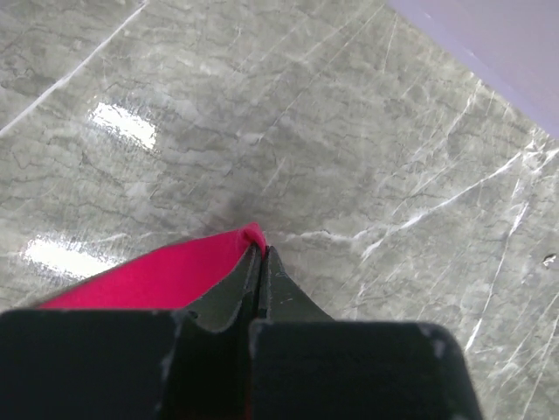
Tell me the distance from the viewpoint to point (109, 76). Use metres. Tell me briefly. -> Looks like 0.19 meters.
Estimate how far from the lens point (391, 357) is. Use metres. Answer in a sentence. -> That's 0.03 meters.
Give me the range from the camera to point (161, 143). Use metres. Tell me briefly. -> Around 0.21 meters.
Point (538, 269) and point (334, 140): which one is nearer to the camera? Answer in a sentence. -> The closer one is point (334, 140).
So how far away from us is point (177, 197) in this picture (metres)? Answer in a sentence. -> It's about 0.21 meters away.
please estimate depth for point (455, 52)
Use metres. Answer in a sentence. -> It's 0.25 meters away.
Judging from the image, how far is point (334, 140) from point (391, 357) (metres)? Tell me briefly. -> approx 0.22 meters
How far is point (161, 143) located from point (538, 269) (metres)? Tell me briefly. -> Around 0.34 meters.
